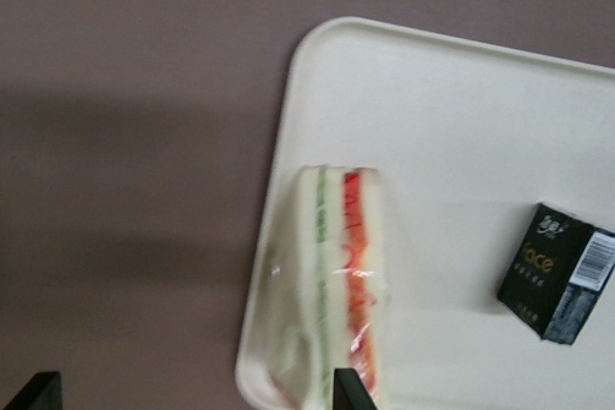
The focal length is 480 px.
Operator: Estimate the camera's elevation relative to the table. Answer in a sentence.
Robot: It's 30.0 centimeters up.
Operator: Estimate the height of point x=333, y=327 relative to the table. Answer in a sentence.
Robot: It's 8.1 centimeters up.
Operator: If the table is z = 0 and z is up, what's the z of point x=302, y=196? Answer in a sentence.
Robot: Its height is 2.2 centimeters.
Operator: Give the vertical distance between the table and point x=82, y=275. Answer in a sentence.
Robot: Its height is 0.0 centimeters.
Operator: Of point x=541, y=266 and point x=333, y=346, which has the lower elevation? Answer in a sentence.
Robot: Point x=541, y=266 is lower.
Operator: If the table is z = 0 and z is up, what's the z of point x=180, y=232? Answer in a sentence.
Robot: It's 0.0 centimeters up.
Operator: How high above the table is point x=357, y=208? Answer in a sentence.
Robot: It's 3.6 centimeters up.
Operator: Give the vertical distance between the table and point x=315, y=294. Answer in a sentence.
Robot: Its height is 6.7 centimeters.
